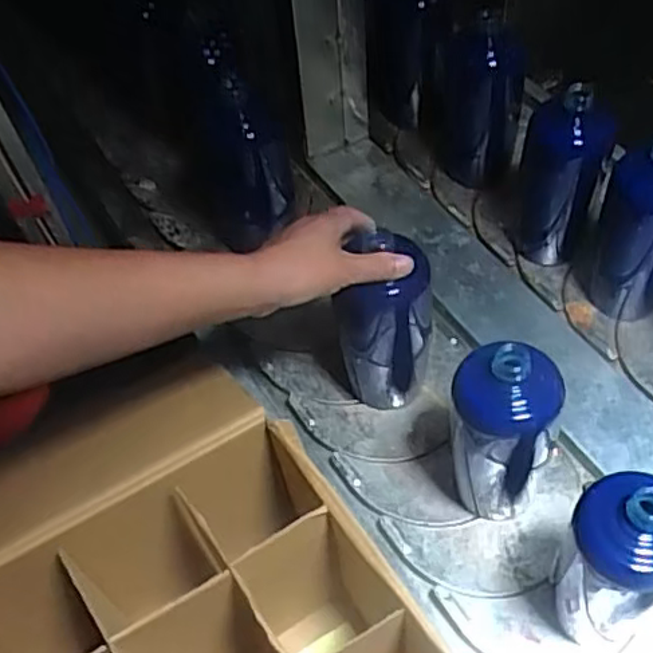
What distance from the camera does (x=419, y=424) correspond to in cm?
71.8

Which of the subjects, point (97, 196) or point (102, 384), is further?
point (97, 196)

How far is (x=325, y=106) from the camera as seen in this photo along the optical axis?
88.5 cm

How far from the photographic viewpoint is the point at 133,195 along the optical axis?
0.902 metres

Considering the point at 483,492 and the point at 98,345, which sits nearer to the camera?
the point at 98,345

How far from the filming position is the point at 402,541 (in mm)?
640

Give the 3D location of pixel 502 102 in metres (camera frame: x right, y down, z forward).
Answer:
(0.199, -0.252, 0.891)

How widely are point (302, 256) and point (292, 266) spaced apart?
1.3 cm

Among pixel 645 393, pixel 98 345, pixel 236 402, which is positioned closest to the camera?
pixel 98 345

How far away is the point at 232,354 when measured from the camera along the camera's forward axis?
770 mm

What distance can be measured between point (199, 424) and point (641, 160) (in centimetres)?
44.3

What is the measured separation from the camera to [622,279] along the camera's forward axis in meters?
0.759

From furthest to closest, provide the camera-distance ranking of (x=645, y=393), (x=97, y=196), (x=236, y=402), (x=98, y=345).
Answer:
1. (x=97, y=196)
2. (x=645, y=393)
3. (x=236, y=402)
4. (x=98, y=345)

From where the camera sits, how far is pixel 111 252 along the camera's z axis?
486mm

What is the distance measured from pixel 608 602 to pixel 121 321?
393 mm

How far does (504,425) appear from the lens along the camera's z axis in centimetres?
54.0

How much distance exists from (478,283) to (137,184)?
392 mm

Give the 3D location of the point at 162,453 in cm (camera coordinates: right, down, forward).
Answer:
(-12.2, 9.6, 59.8)

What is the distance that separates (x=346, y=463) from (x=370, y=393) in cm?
7.9

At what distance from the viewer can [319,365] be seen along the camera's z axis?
0.761 m

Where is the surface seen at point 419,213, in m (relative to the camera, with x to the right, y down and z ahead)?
(0.102, -0.122, 0.861)

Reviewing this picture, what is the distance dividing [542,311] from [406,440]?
20.0 cm
